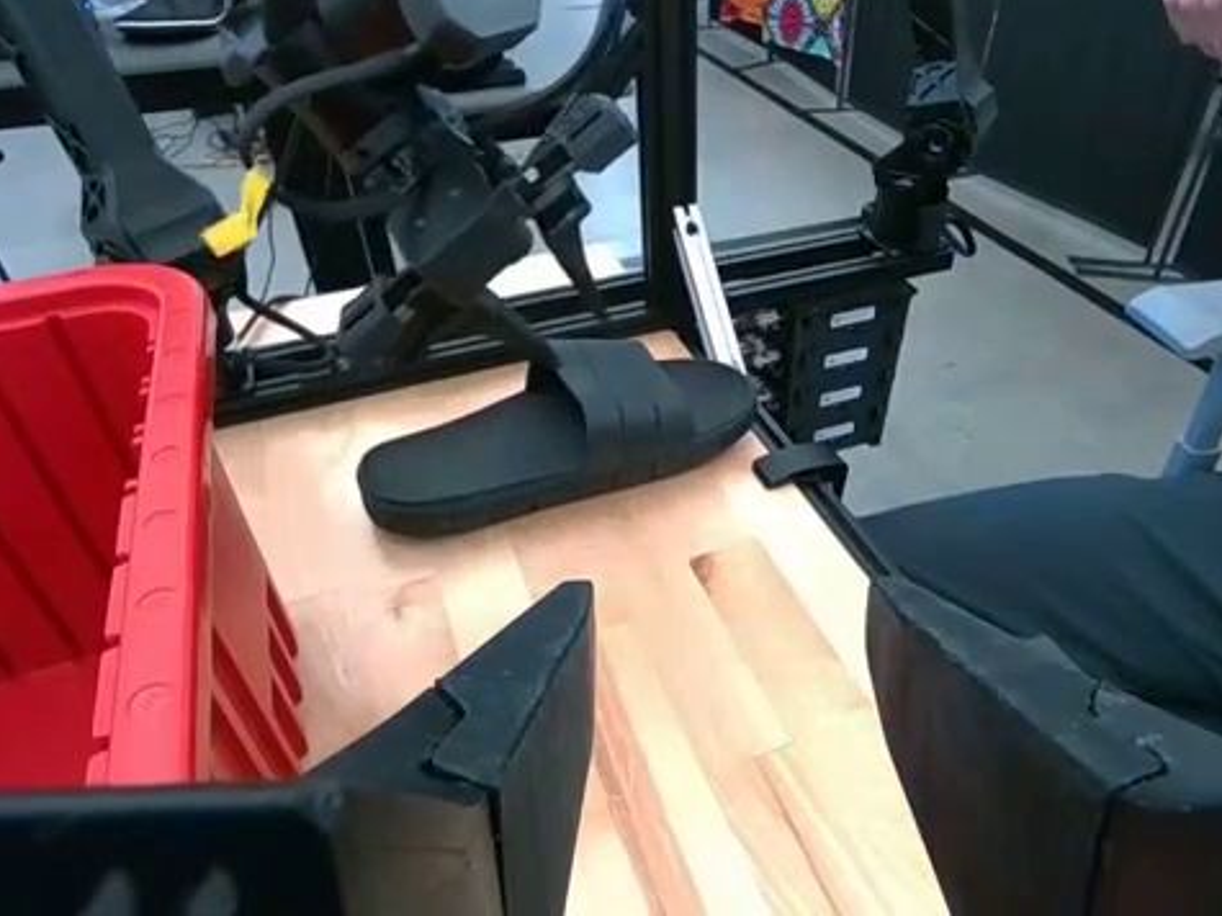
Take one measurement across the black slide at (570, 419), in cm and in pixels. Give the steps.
Physical span: about 26.6 cm
Edge pixels: (359, 477), (741, 373)
Span in the image = sqrt((741 - 359)^2 + (477 - 373)^2) = 396 px
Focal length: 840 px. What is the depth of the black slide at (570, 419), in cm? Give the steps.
Depth = focal length * physical span / span in the image = 840 * 26.6 / 396 = 56.4 cm
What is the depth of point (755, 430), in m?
0.596
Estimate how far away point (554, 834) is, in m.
0.079
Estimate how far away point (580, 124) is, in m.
0.393
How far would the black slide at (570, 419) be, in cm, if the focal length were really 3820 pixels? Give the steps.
Depth = focal length * physical span / span in the image = 3820 * 26.6 / 396 = 256.6 cm
